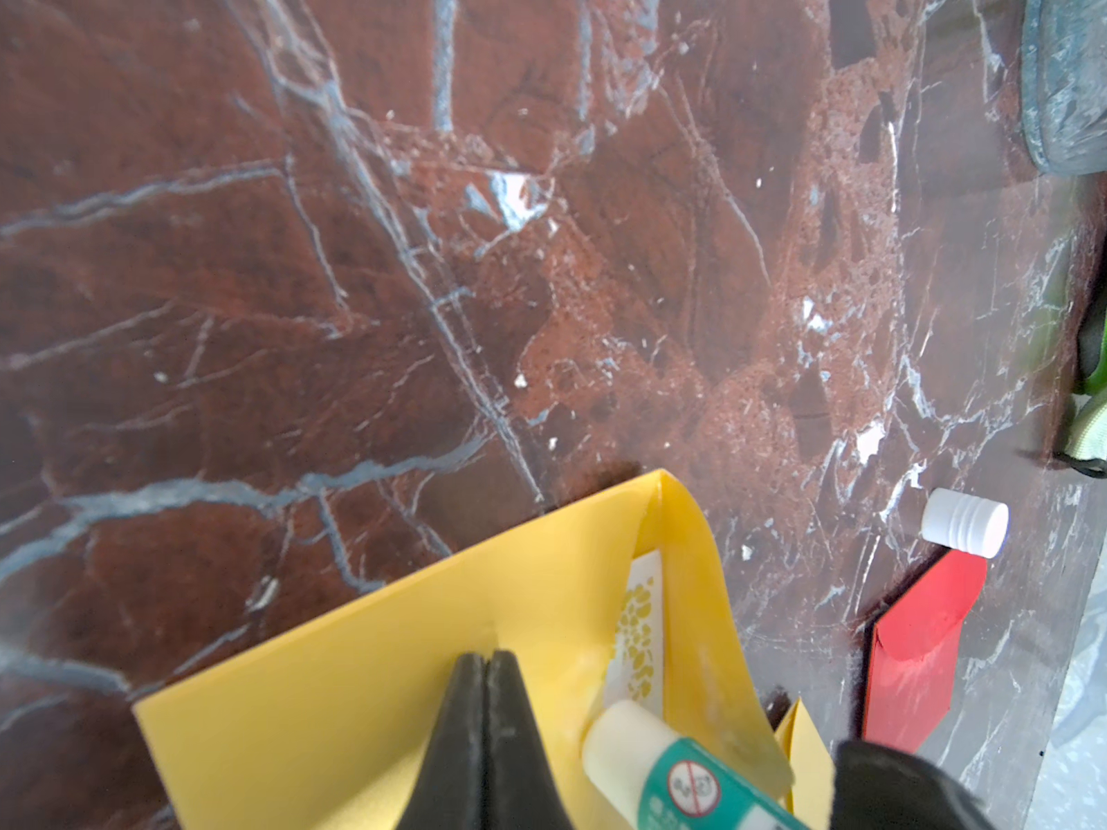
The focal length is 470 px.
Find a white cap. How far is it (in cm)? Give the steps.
Position in the image: (966, 521)
Opposite edges: (957, 549), (972, 496)
Apparent size = √((972 − 957)² + (549 − 496)²) = 55 px
Physical size ≈ 2.3 cm
Depth = focal length × physical size ÷ apparent size = 470 × 2.3 ÷ 55 = 19.7 cm
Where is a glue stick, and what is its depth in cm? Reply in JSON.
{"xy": [673, 768], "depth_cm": 10.0}
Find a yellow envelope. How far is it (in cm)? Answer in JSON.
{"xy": [362, 705], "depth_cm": 8.7}
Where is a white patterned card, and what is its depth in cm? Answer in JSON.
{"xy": [638, 633], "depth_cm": 12.1}
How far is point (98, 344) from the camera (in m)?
0.062
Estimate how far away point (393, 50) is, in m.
0.074
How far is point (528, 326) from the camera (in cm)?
9.4
